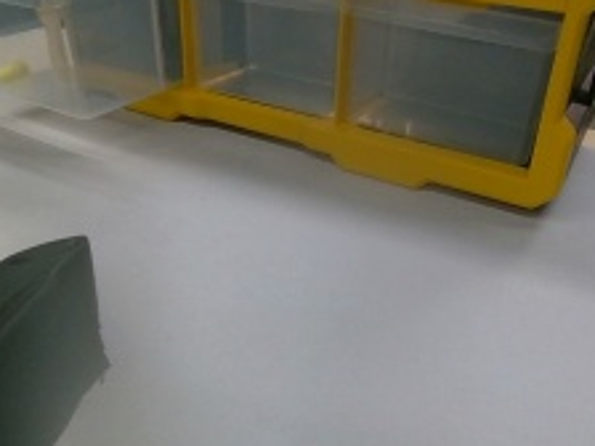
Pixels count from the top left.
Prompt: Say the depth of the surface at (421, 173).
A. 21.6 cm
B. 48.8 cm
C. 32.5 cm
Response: C

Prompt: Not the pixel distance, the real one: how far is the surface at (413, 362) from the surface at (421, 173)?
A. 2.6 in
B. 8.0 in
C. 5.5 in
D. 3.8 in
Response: C

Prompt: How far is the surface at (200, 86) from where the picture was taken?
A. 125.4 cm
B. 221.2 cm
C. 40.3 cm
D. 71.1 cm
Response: C

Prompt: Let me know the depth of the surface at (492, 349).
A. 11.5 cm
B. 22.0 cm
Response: B

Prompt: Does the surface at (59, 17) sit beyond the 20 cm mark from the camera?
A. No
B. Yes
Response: B

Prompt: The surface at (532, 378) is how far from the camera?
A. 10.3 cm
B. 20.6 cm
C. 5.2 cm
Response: B

